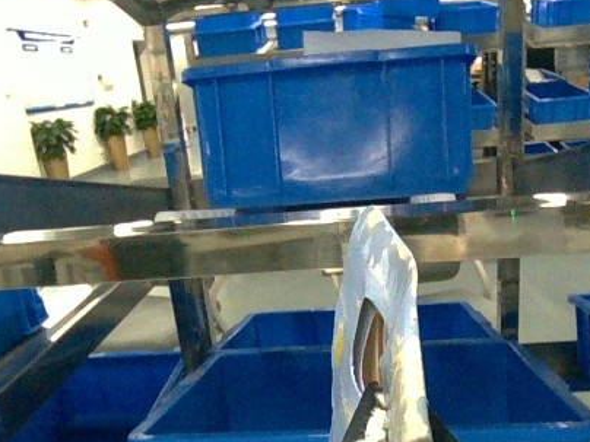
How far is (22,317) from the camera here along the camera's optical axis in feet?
2.66

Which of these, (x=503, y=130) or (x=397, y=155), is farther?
(x=503, y=130)

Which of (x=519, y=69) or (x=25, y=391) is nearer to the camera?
(x=25, y=391)

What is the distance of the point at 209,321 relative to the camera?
124.1cm

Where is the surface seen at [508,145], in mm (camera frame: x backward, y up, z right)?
(-1095, 144, 405)

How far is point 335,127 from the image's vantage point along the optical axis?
0.71 meters

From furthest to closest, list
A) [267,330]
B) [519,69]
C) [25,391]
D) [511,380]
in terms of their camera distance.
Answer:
[267,330], [519,69], [511,380], [25,391]

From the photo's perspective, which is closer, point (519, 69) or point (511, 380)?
point (511, 380)

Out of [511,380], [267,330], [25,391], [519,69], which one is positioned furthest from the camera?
[267,330]

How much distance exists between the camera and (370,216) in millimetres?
137

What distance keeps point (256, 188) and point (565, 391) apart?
0.43 meters

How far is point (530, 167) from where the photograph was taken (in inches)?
39.09

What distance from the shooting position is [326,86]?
0.70 m

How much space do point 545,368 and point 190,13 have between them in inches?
33.27

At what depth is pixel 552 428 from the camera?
52.2 cm

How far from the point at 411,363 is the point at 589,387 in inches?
47.98

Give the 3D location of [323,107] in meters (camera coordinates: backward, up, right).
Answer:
(-0.706, 0.134, 0.035)

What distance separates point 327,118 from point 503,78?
525 millimetres

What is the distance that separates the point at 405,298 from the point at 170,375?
139.1 cm

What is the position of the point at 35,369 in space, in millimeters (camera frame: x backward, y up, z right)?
(-705, -178, -308)

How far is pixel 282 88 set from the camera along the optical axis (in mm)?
710

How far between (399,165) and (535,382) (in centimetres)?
31.7

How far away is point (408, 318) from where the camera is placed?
9.6cm
